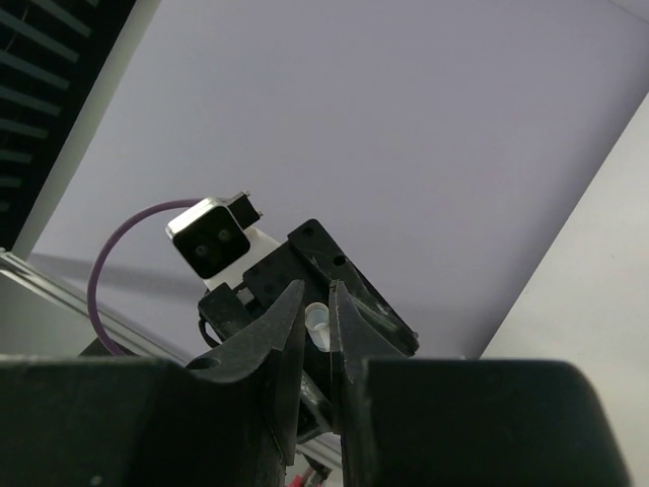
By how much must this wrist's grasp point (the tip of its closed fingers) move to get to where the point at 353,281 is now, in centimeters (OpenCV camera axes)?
(1.7, 0.3, 6.8)

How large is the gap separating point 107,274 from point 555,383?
859 mm

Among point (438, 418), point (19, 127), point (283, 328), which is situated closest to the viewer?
point (438, 418)

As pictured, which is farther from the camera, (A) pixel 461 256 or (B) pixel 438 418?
(A) pixel 461 256

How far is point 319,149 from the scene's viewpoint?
29.58 inches

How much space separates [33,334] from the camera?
239.9 centimetres

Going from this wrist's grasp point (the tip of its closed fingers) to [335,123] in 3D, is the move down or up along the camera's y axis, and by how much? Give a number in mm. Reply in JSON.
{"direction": "up", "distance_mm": 239}

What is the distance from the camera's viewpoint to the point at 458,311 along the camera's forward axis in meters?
0.775

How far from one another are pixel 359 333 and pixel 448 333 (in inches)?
28.96

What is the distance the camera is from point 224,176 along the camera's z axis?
76.5cm

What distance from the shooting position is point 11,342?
7.907 ft

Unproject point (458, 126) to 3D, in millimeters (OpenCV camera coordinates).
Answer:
(240, -218, 759)

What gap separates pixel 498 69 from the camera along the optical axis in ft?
2.464

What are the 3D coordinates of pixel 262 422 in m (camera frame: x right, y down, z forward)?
(-0.012, 0.031, 0.069)

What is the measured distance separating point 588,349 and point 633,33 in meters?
0.629

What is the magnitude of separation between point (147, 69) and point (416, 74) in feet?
1.711

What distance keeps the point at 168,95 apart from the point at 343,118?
1.124ft

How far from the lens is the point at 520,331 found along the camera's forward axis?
0.650 metres

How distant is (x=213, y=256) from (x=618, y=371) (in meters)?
0.434

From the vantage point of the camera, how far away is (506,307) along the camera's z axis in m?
0.768

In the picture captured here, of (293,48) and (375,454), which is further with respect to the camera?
(293,48)

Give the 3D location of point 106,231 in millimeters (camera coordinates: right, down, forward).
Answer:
(-443, -17, 773)

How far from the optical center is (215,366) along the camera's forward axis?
7.2 cm

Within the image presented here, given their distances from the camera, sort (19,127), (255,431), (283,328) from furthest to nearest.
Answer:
(19,127), (283,328), (255,431)

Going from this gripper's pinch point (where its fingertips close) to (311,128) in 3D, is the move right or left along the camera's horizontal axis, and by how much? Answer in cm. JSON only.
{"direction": "left", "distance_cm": 3.5}

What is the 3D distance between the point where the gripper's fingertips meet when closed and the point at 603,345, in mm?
458

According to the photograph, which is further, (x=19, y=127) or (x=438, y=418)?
(x=19, y=127)
